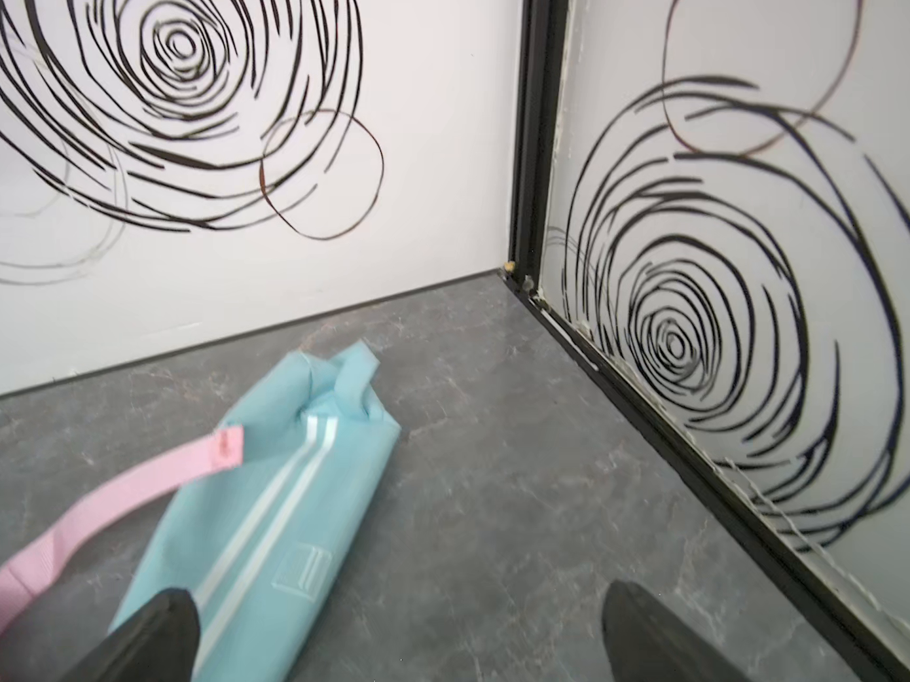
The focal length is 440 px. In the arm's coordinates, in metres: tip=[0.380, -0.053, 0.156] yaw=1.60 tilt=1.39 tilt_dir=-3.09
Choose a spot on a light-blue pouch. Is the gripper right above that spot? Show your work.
Light-blue pouch: at (253, 536)
Spot straight below the gripper: below the picture
Gap right in the picture ≈ -0.094 m
Gap up in the picture ≈ 0.096 m
Picture right, in the arm's axes = (cos(yaw), sin(yaw)) = (cos(1.60), sin(1.60)) = (-0.029, 1.000)
Picture up, in the arm's axes = (-sin(yaw), cos(yaw)) = (-1.000, -0.029)
Move = gap right · picture right + gap up · picture up = -0.094 · (-0.029, 1.000) + 0.096 · (-1.000, -0.029) = (-0.093, -0.097) m
Goal = tip + move = (0.380, -0.053) + (-0.093, -0.097) = (0.287, -0.150) m
Distance to move = √((-0.093)² + (-0.097)²) = 0.134 m
Lined up (within 0.02 m)? 0.134 ≥ 0.02, so no
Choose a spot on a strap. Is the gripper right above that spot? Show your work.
Strap: at (30, 572)
Spot straight below the gripper: below the picture
Gap right in the picture ≈ -0.235 m
Gap up in the picture ≈ 0.093 m
Picture right, in the arm's axes = (cos(yaw), sin(yaw)) = (cos(1.60), sin(1.60)) = (-0.029, 1.000)
Picture up, in the arm's axes = (-sin(yaw), cos(yaw)) = (-1.000, -0.029)
Move = gap right · picture right + gap up · picture up = -0.235 · (-0.029, 1.000) + 0.093 · (-1.000, -0.029) = (-0.086, -0.238) m
Goal = tip + move = (0.380, -0.053) + (-0.086, -0.238) = (0.294, -0.291) m
Distance to move = √((-0.086)² + (-0.238)²) = 0.253 m
Lined up (within 0.02 m)? 0.253 ≥ 0.02, so no
